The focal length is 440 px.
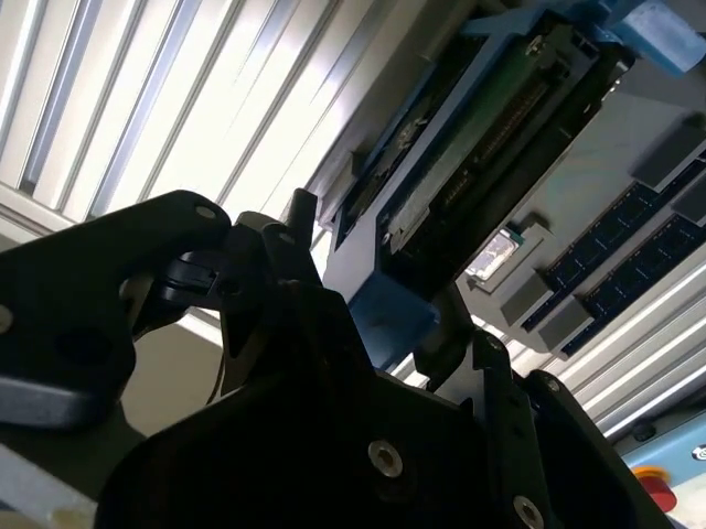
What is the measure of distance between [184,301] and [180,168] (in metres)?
0.178

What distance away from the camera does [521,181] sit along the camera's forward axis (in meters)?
0.099

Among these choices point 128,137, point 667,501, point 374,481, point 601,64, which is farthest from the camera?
point 667,501

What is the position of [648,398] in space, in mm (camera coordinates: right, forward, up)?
(235, 343, -107)

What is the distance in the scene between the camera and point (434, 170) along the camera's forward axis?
0.119 meters

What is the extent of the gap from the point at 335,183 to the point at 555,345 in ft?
0.573

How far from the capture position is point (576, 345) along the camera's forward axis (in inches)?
10.86

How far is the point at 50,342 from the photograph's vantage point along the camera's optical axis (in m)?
0.060

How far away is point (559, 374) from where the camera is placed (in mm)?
330

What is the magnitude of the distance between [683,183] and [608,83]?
0.179 meters

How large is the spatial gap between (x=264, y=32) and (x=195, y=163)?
0.271 feet

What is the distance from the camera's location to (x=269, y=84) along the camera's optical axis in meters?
0.232

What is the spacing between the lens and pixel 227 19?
0.217 meters

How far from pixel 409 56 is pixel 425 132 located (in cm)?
10.2

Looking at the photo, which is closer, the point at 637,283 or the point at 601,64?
the point at 601,64

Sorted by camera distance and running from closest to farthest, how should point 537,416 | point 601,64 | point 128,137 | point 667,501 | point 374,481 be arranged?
point 374,481 → point 601,64 → point 537,416 → point 128,137 → point 667,501

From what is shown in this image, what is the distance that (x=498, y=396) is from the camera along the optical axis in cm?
9.4

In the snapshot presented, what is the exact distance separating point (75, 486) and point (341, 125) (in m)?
0.217

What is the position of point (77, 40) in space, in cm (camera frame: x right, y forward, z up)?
(-14.2, 22.3, 11.6)

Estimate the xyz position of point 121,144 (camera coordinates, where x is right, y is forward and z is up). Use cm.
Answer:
(-13.3, 24.9, 6.9)

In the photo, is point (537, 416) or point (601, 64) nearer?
point (601, 64)

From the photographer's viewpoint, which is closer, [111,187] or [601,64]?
[601,64]

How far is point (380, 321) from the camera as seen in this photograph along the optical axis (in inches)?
4.43
